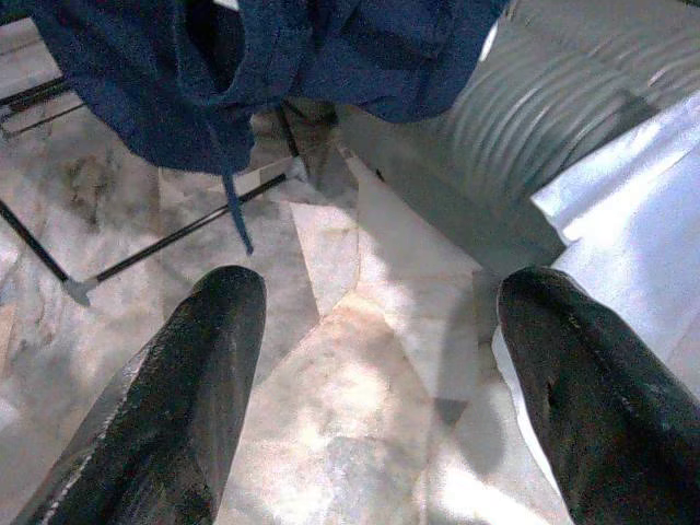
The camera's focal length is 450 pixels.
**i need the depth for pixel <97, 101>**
About 44.4 cm.

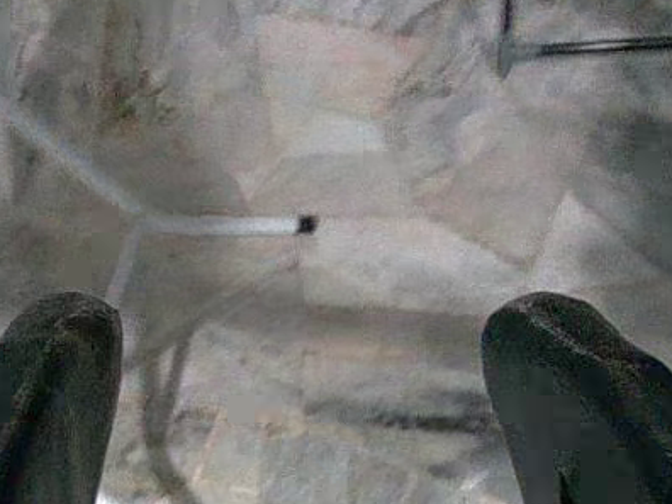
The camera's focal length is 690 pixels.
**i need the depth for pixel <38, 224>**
About 96.4 cm.

